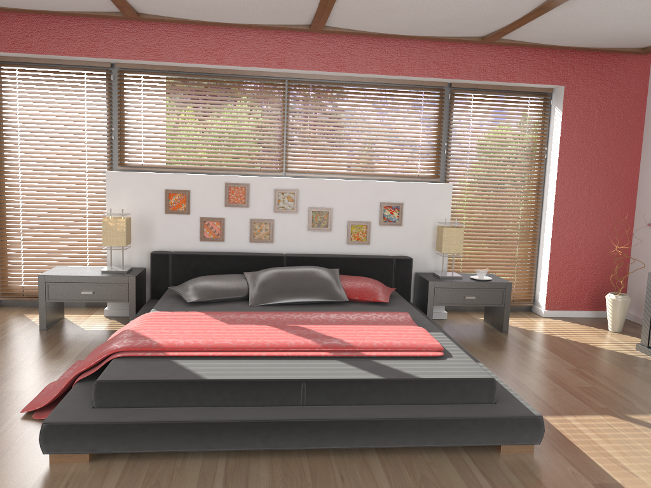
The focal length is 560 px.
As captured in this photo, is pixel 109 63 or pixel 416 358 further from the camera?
pixel 109 63

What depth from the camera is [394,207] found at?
191 inches

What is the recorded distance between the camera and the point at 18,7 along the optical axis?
412cm

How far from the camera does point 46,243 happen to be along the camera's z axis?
15.9ft

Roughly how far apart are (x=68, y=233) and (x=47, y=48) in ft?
4.94

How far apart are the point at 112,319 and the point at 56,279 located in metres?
0.60

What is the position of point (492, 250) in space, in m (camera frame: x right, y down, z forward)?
(1.57, 0.06, 5.30)

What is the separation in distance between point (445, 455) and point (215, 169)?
326cm

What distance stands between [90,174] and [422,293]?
2.99 metres

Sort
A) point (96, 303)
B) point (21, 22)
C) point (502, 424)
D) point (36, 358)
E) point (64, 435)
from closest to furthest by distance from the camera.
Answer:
point (64, 435), point (502, 424), point (36, 358), point (21, 22), point (96, 303)

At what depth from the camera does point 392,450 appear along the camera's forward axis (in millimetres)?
2577

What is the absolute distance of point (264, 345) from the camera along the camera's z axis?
2.91m

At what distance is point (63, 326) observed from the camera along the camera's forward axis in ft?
14.3

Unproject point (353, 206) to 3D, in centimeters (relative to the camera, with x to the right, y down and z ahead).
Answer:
(24, -32, 482)

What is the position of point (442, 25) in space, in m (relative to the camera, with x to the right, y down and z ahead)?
(0.84, -1.56, 4.02)

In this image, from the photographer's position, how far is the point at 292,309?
12.8ft

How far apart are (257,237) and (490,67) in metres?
2.50

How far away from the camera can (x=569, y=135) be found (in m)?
5.06

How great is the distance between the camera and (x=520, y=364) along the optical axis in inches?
152

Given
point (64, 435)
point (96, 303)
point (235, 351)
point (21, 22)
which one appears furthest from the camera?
point (96, 303)

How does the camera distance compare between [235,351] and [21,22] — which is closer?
[235,351]

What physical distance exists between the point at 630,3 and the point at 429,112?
1891mm

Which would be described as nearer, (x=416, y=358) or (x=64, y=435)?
(x=64, y=435)
